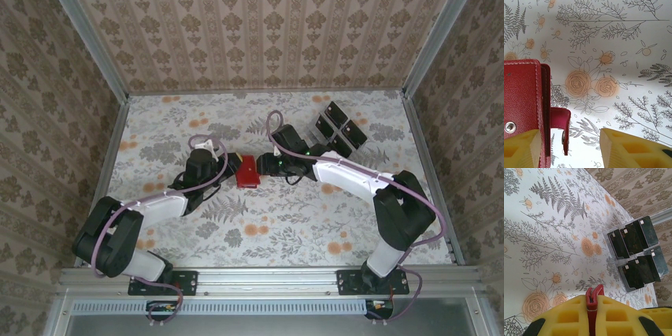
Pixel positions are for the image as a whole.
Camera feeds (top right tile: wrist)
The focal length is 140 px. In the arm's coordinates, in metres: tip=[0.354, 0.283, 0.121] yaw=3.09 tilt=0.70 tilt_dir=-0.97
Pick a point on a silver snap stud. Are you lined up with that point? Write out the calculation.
Silver snap stud: pixel (510, 126)
Spot straight below the gripper: (605, 115)
Offset right in the image ~ -0.046 m
Offset up in the image ~ 0.004 m
Image right, in the arm's axes = (cos(yaw), sin(yaw)) = (cos(3.09), sin(3.09)) = (-0.999, 0.052)
Image up, in the arm's axes = (-sin(yaw), cos(yaw)) = (-0.052, -0.999)
Move = offset right * image right + offset up * image up = -0.046 * (-0.999, 0.052) + 0.004 * (-0.052, -0.999) = (0.046, -0.006) m
Goal = tip + move = (0.354, 0.283) + (0.046, -0.006) = (0.400, 0.277) m
Length of the move = sqrt(0.046**2 + (-0.006)**2) = 0.046 m
Lined up (within 0.02 m)? 0.046 >= 0.02, so no
